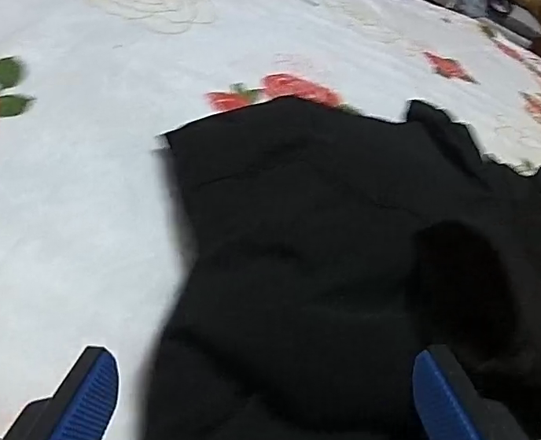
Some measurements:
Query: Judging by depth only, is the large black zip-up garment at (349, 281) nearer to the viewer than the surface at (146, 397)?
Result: no
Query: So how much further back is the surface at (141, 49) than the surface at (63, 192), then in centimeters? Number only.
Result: 15.6
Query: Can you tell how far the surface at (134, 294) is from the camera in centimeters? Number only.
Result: 25.2
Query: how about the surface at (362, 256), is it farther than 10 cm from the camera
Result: yes
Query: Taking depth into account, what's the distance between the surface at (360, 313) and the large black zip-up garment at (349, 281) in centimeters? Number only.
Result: 2.6
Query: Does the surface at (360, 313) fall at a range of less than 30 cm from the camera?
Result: yes
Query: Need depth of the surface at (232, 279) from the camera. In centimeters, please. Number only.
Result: 22.2
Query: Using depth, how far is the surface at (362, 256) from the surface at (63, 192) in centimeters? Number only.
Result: 18.5
